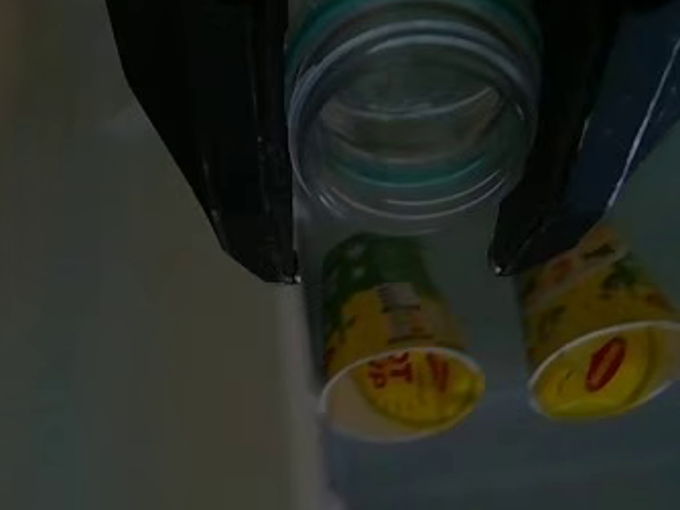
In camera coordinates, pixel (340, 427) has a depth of 46.2 cm.
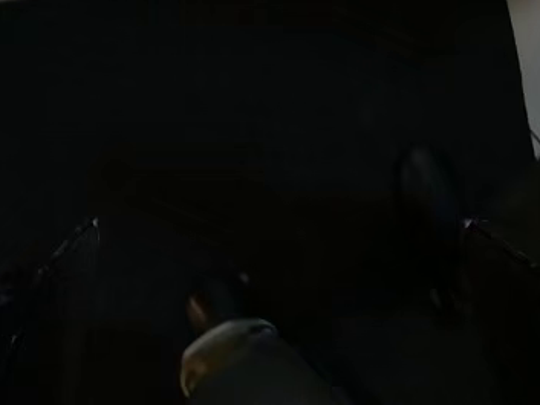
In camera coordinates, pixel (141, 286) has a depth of 63.4 cm.
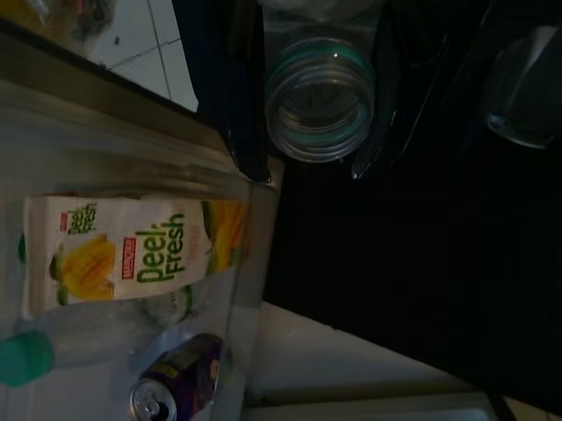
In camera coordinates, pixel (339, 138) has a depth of 9.5 cm.
